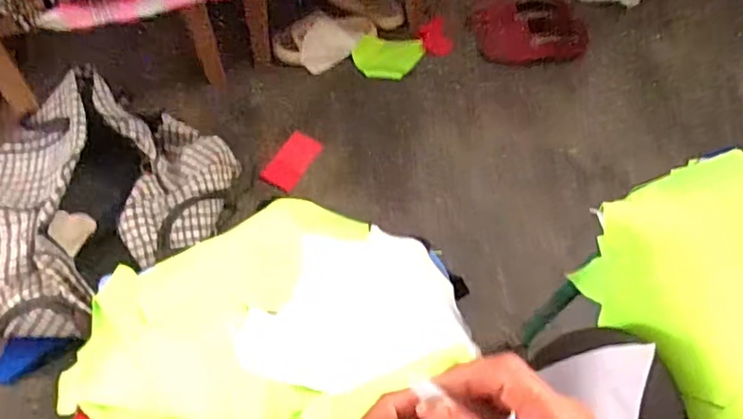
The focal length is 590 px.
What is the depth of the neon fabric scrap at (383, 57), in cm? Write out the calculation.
Edges: (351, 50), (423, 56)
Actual size: about 16.1 cm
Size in the image = sqrt((423 - 351)^2 + (56 - 50)^2) = 72 px
Distance = focal length * actual size / size in the image = 590 * 16.1 / 72 = 131.9 cm
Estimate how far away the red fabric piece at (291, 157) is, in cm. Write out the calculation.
Edges: (311, 137), (273, 185)
Actual size: about 12.1 cm
Size in the image = sqrt((311 - 273)^2 + (185 - 137)^2) = 61 px
Distance = focal length * actual size / size in the image = 590 * 12.1 / 61 = 117.0 cm
